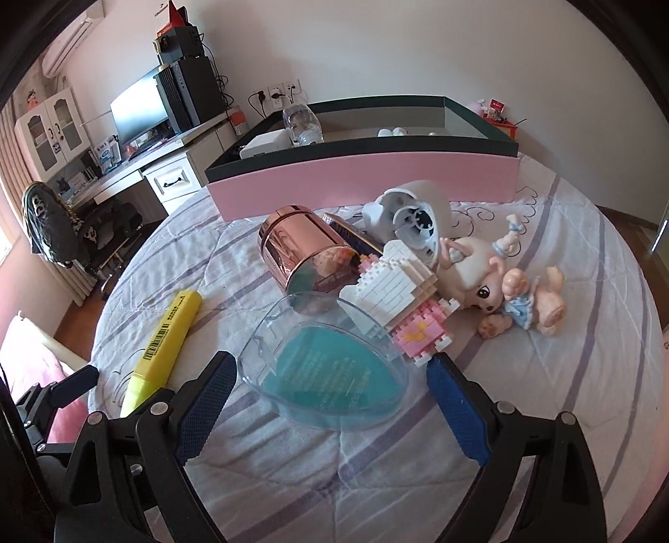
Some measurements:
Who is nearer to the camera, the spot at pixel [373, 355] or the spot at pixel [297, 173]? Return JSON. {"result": "spot at pixel [373, 355]"}
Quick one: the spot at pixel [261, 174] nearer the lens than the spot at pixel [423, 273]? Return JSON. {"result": false}
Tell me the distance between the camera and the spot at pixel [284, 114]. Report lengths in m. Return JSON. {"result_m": 0.207}
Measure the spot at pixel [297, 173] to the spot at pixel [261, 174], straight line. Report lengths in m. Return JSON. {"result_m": 0.031}
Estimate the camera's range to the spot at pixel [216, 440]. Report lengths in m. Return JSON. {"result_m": 0.101}
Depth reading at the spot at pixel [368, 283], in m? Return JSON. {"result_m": 0.115}
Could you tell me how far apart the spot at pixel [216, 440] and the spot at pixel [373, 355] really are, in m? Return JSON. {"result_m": 0.089}
